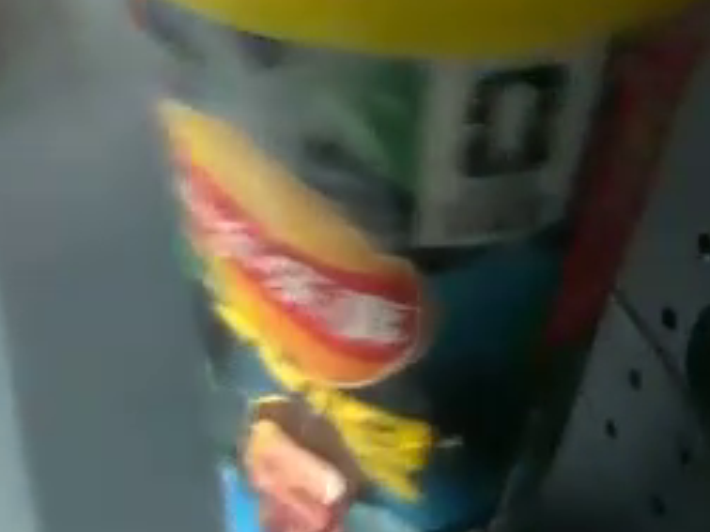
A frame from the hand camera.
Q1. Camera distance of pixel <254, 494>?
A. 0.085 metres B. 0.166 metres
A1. B

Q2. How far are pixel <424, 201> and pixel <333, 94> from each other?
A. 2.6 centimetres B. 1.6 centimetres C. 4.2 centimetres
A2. B

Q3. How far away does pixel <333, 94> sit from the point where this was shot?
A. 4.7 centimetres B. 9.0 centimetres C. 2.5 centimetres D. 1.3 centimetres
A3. B

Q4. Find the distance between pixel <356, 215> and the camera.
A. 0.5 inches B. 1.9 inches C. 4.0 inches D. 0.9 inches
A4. C

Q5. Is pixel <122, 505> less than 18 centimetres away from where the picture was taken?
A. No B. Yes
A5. A

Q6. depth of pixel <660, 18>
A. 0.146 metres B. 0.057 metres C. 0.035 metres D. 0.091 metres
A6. D

